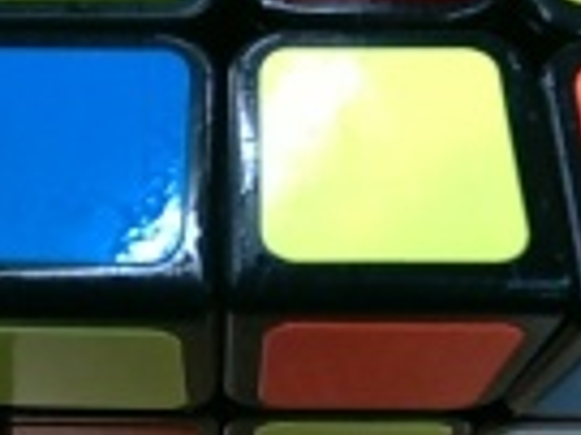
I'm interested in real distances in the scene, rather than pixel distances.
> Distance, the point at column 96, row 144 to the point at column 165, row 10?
0.009 m
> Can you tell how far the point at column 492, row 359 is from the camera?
0.052 m
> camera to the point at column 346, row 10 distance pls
0.052 m
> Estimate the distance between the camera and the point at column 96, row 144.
0.048 m
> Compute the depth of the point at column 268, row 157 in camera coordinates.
0.048 m
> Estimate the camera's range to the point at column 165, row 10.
0.052 m
